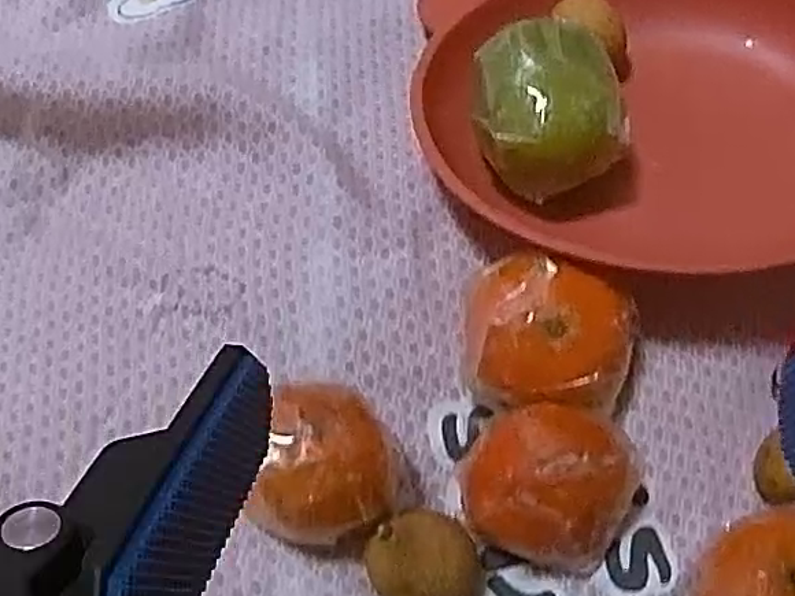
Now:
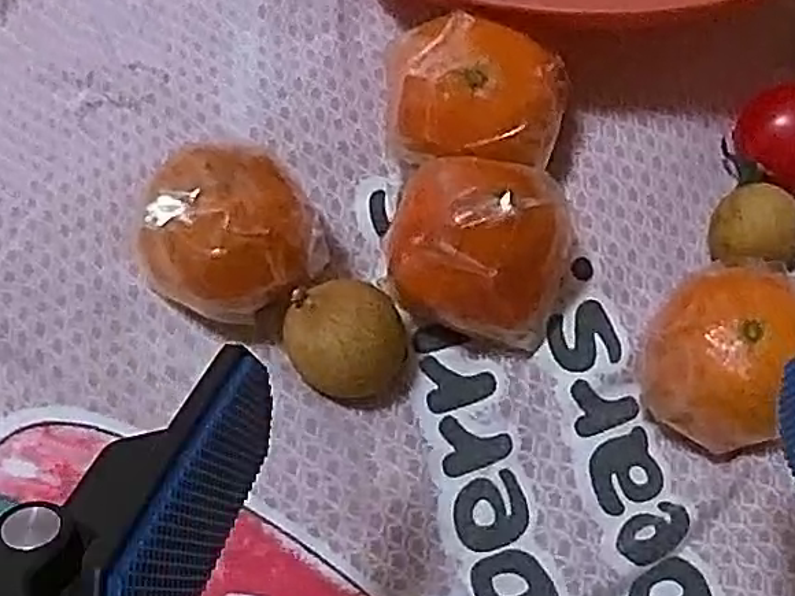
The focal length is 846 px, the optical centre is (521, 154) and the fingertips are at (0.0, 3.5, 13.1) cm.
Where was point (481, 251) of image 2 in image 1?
[560, 502]
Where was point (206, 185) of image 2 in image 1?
[301, 433]
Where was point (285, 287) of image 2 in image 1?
[371, 522]
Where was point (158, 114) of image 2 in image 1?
[235, 327]
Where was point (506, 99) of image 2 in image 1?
[584, 349]
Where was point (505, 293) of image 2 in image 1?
[576, 535]
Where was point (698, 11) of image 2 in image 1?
[767, 269]
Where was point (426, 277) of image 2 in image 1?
[506, 521]
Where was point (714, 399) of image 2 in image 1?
out of view
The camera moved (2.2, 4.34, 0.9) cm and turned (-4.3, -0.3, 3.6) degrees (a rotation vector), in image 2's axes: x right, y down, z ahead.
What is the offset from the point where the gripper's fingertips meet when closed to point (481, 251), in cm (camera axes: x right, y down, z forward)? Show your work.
Same point in image 1: (560, 502)
Lens distortion: too large to triangulate
Depth ≈ 17.2 cm
Right of the camera = (x - centre x) · depth / focal length = (481 - 521) · 17.2 / 846 = -0.8 cm
Down from the camera = (y - centre y) · depth / focal length = (251 - 154) · 17.2 / 846 = 2.0 cm
From the fingertips = (right, down, depth) - fingertips = (-0.8, 2.0, 17.2) - (0.0, 3.5, 13.1) = (-0.8, -1.5, 4.1) cm
Between the fingers? no
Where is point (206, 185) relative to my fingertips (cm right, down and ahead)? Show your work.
Same point in image 1: (301, 433)
Lens distortion: too large to triangulate
Depth ≈ 16.7 cm
Right of the camera ≈ -6.5 cm
Down from the camera ≈ 0.7 cm
From the fingertips = (right, down, depth) - fingertips = (-6.5, 0.7, 16.7) - (0.0, 3.5, 13.1) = (-6.5, -2.8, 3.6) cm
Between the fingers? no
